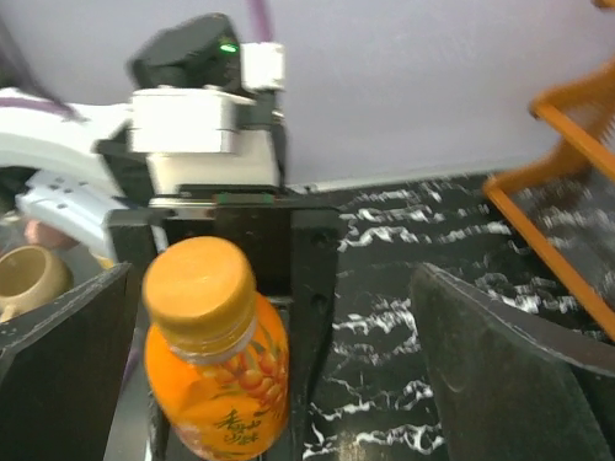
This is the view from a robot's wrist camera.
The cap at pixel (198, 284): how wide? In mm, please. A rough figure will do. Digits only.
38
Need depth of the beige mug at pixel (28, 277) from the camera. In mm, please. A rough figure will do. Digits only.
658
